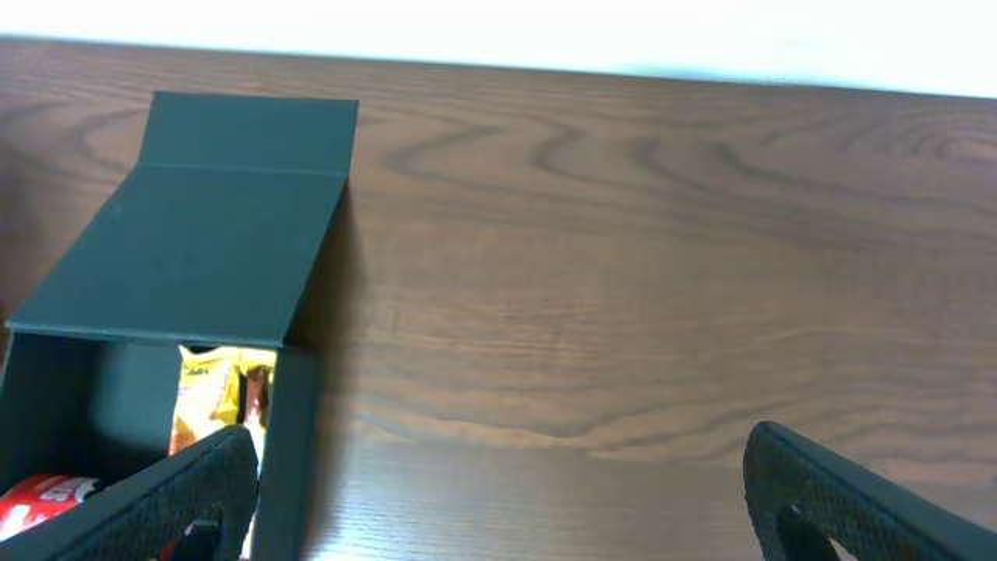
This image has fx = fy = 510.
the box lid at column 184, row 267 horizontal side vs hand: left
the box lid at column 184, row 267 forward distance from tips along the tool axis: 11 in
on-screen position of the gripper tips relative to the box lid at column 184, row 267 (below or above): below
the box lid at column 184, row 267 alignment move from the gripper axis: left: 10 in, then down: 3 in
